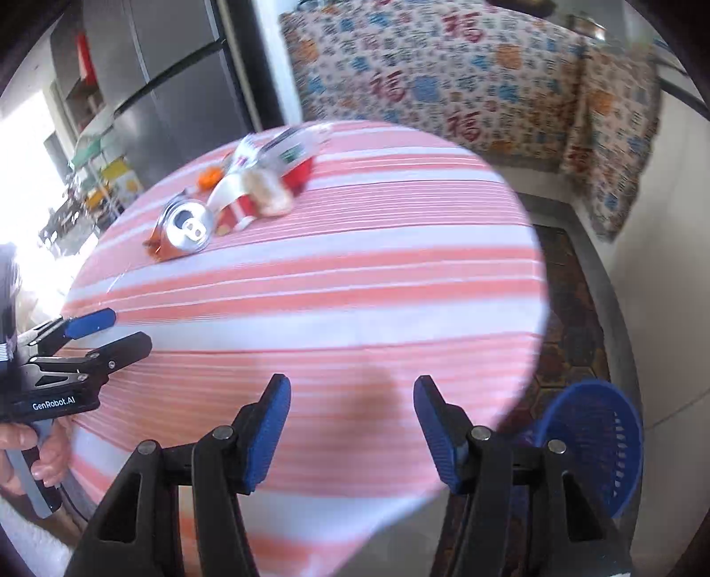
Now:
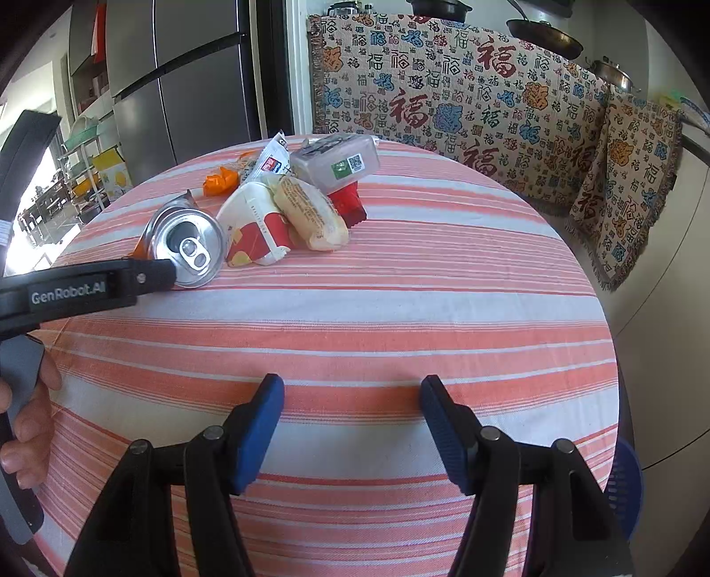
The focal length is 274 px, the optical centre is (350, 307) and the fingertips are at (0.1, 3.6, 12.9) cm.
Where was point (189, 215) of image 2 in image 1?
[188, 205]
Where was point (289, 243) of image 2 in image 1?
[255, 213]
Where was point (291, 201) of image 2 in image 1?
[255, 185]
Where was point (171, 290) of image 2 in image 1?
[176, 258]
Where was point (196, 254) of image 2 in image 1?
[194, 230]
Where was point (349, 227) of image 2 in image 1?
[296, 197]
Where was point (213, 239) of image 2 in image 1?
[206, 219]
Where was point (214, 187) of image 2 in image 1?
[206, 183]
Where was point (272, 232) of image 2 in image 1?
[243, 208]
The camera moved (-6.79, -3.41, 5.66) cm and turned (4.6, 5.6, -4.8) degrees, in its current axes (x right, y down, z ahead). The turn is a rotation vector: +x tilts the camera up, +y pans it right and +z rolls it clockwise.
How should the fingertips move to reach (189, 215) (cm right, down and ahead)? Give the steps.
Same point in image 1: (188, 205)
Lens distortion: too large to triangulate
Depth ≈ 13.4 cm
Right of the camera ≈ -9.5 cm
Down from the camera ≈ -5.4 cm
Offset = (right, down, depth) - fingertips = (-9.5, -5.4, 13.4) - (0.1, 3.6, 12.9) = (-9.6, -9.0, 0.5) cm
Between the fingers? no
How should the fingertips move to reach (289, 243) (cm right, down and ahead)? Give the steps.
Same point in image 1: (255, 213)
Lens distortion: too large to triangulate
Depth ≈ 17.0 cm
Right of the camera ≈ -4.0 cm
Down from the camera ≈ -4.1 cm
Offset = (right, down, depth) - fingertips = (-4.0, -4.1, 17.0) - (0.1, 3.6, 12.9) = (-4.1, -7.7, 4.1) cm
Between the fingers? no
